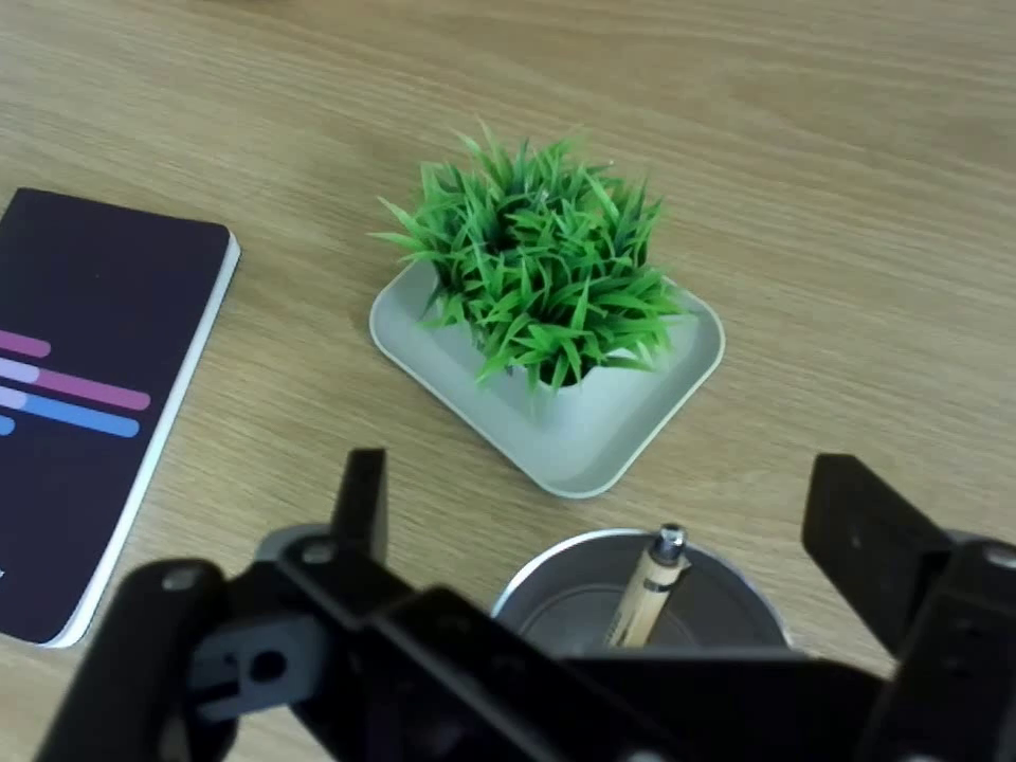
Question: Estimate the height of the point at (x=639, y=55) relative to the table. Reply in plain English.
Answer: It's 0.0 centimeters up.

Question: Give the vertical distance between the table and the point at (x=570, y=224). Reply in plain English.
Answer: Its height is 8.4 centimeters.

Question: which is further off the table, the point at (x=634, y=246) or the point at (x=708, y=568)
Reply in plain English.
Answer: The point at (x=708, y=568) is higher.

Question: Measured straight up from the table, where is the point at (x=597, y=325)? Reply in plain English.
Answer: It's 7.2 centimeters up.

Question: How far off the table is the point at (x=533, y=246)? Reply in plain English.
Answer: Its height is 7.8 centimeters.

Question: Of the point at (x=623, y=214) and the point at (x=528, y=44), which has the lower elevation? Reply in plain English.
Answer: It's the point at (x=528, y=44).

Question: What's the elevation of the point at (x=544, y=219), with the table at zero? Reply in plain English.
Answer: It's 8.9 centimeters up.

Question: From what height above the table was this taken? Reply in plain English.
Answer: The camera is at 33.0 centimeters.

